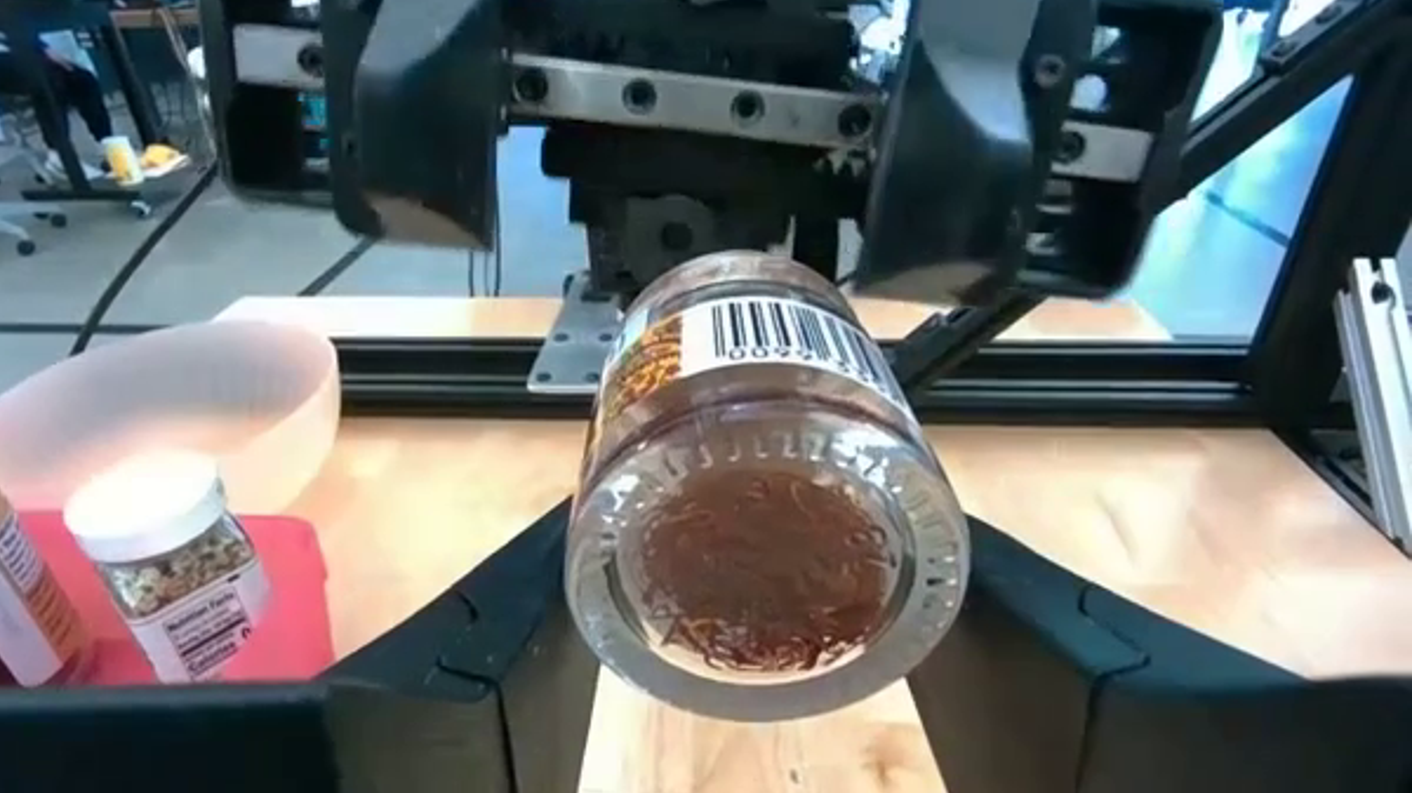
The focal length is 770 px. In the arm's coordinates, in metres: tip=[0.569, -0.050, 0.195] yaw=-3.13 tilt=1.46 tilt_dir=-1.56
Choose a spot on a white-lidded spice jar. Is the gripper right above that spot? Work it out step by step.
White-lidded spice jar: pixel (158, 535)
Spot straight below the gripper: (735, 514)
Gap right in the image ~ -0.173 m
Gap up in the image ~ 0.103 m, after correcting for the viewing angle (in raw pixels, the point is below the landing spot)
Image right, in the arm's axes = (cos(yaw), sin(yaw)) = (cos(-3.13), sin(-3.13)) = (-1.000, -0.012)
Image up, in the arm's axes = (-sin(yaw), cos(yaw)) = (0.012, -1.000)
Move = gap right * image right + gap up * image up = -0.173 * (-1.000, -0.012) + 0.103 * (0.012, -1.000) = (0.174, -0.101) m
Target = tip + move = (0.569, -0.050) + (0.174, -0.101) = (0.743, -0.151) m
Length of the move = sqrt(0.174**2 + (-0.101)**2) = 0.201 m
Lined up (within 0.02 m)? 0.201 >= 0.02, so no
